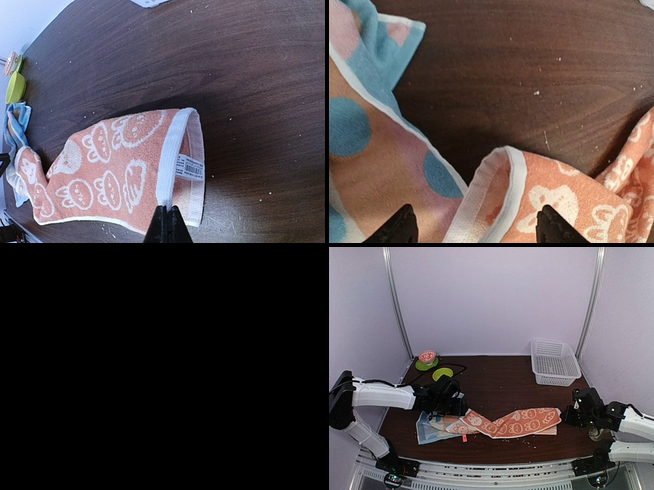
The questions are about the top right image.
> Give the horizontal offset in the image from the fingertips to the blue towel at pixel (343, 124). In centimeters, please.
9.4 centimeters to the left
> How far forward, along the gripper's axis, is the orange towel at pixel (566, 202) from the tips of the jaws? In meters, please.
0.039 meters
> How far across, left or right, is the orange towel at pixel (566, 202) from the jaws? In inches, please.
2.9 inches to the right
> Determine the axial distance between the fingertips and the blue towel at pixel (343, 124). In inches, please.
1.7 inches
